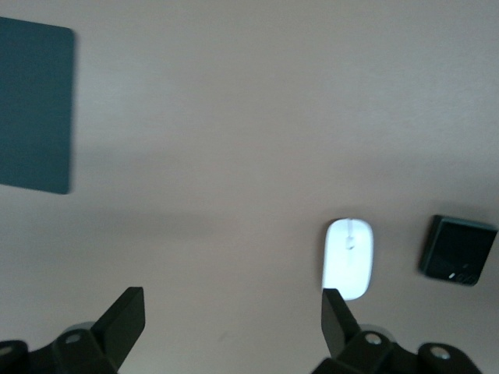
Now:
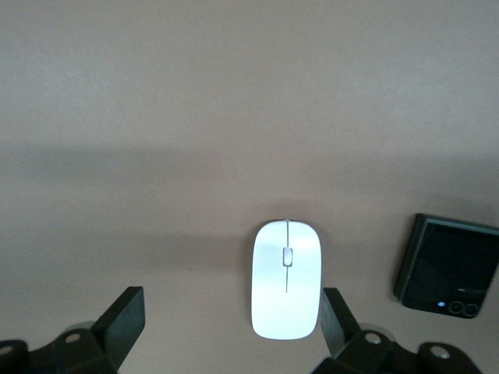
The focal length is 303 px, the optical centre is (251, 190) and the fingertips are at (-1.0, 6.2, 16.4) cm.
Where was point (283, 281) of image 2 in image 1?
[346, 258]
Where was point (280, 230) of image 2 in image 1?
[344, 225]
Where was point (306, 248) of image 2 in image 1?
[362, 237]
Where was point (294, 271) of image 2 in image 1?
[354, 251]
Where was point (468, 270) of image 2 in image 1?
[470, 253]
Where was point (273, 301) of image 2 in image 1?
[339, 272]
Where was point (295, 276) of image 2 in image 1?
[355, 255]
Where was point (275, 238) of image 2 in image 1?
[341, 231]
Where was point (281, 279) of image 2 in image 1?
[345, 257]
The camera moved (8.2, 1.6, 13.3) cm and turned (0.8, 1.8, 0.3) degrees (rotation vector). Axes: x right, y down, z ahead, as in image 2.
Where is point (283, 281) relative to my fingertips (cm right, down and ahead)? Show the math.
In image 1: (346, 258)
Lens distortion: small
Corrected for the turn = (346, 258) rotated by (-0.8, -1.8, -0.3) degrees = (336, 261)
Parallax in x = 336 - 283 = 53 px
Pixels from centre = 336 - 251 = 85 px
Depth = (focal length · move right - pixels from centre · move ahead) / parallax = (303 · 8.2 - 85 · 13.3) / 53 = (2484.6 - 1130.5) / 53 = 1354.1 / 53 = 25.5 cm
Right of the camera = (x - centre x) · depth / focal length = (283 - 251) · 25.5 / 303 = 2.7 cm
Down from the camera = (y - centre y) · depth / focal length = (281 - 190) · 25.5 / 303 = 7.7 cm
Offset = (right, down, depth) - fingertips = (2.7, 7.7, 25.5) - (-1.0, 6.2, 16.4) = (3.7, 1.5, 9.1) cm
Would the fingertips close on that exact spot? no
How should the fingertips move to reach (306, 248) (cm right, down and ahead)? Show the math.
In image 1: (362, 237)
Lens distortion: small
Corrected for the turn = (362, 237) rotated by (-0.8, -1.8, -0.3) degrees = (352, 240)
Parallax in x = 352 - 306 = 46 px
Pixels from centre = 352 - 251 = 101 px
Depth = (focal length · move right - pixels from centre · move ahead) / parallax = (303 · 8.2 - 101 · 13.3) / 46 = (2484.6 - 1343.3) / 46 = 1141.3 / 46 = 24.8 cm
Right of the camera = (x - centre x) · depth / focal length = (306 - 251) · 24.8 / 303 = 4.5 cm
Down from the camera = (y - centre y) · depth / focal length = (248 - 190) · 24.8 / 303 = 4.7 cm
Offset = (right, down, depth) - fingertips = (4.5, 4.7, 24.8) - (-1.0, 6.2, 16.4) = (5.5, -1.5, 8.4) cm
Would the fingertips close on that exact spot? no
